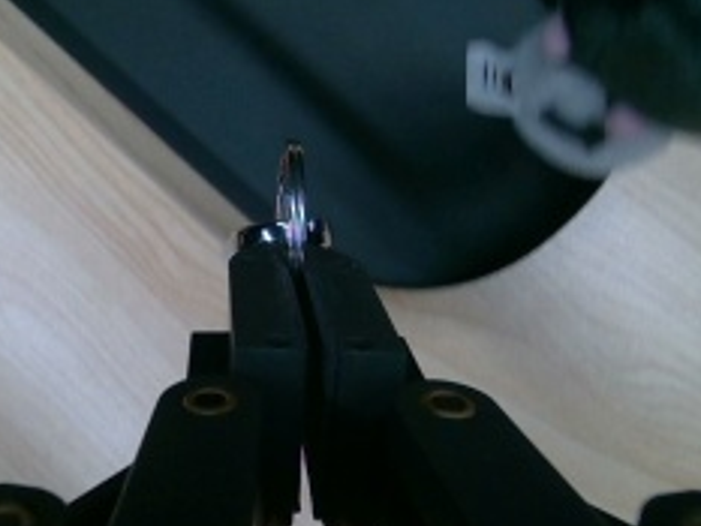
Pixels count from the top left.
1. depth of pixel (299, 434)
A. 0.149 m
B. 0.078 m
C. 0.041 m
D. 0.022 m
B
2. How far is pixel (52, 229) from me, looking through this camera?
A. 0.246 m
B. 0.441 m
A
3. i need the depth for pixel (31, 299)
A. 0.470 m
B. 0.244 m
B
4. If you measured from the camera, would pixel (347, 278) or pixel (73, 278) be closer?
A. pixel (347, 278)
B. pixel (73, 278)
A
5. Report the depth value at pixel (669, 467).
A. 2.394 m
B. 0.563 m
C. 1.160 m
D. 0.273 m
D
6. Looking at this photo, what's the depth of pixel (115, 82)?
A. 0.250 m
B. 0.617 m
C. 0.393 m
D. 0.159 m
A
